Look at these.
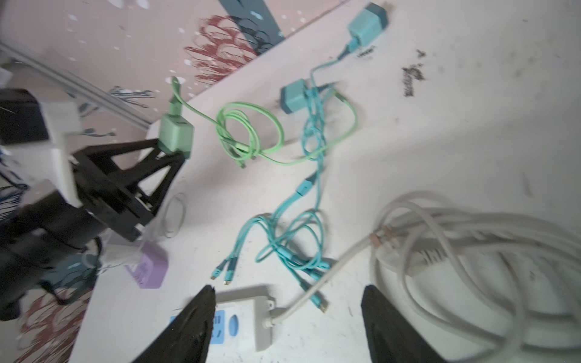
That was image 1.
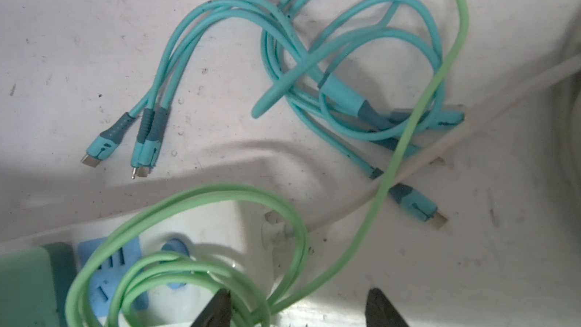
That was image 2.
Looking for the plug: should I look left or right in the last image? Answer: left
